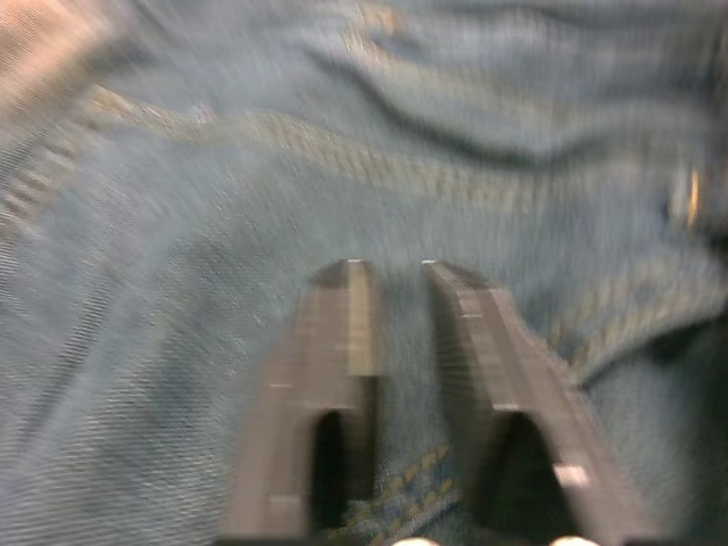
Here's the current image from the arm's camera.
**Question:** the denim shorts located at column 172, row 342 vs the surface at column 108, row 52, which is further away
Answer in a sentence.
**Answer:** Of the two, the denim shorts located at column 172, row 342 and the surface at column 108, row 52, the farther is the surface at column 108, row 52.

**Question:** Okay, the surface at column 122, row 413 versus the surface at column 438, row 338: which one's closer to the camera? Answer in a sentence.
**Answer:** Comparing the surface at column 122, row 413 and the surface at column 438, row 338, the smaller distance from the camera belongs to the surface at column 438, row 338.

**Question:** How far away from the viewer does the surface at column 514, row 281 sit, in cm? A rough figure will do. Answer in a sentence.
**Answer:** The surface at column 514, row 281 sits 12 cm from the camera.

